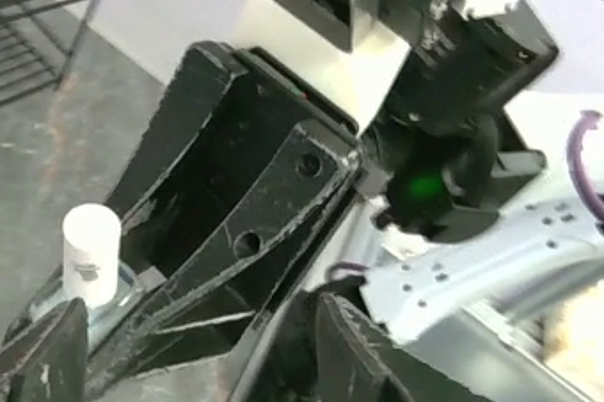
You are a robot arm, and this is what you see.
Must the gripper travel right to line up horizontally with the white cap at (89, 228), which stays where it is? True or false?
False
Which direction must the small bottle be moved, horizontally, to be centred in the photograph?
Right
